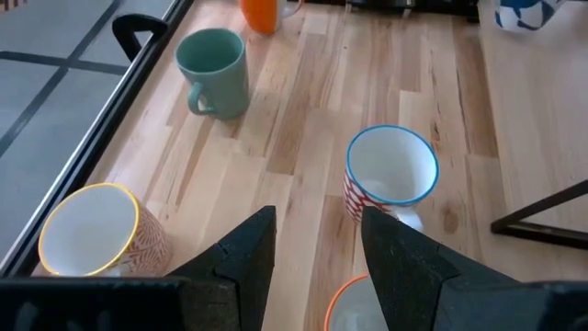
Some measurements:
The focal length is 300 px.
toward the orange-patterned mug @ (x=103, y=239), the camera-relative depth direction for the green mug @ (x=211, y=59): closer
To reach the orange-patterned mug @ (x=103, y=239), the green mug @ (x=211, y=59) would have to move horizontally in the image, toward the left.
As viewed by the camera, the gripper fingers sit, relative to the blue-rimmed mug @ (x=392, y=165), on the left.
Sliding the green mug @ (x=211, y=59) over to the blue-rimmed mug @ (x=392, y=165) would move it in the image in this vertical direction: down.
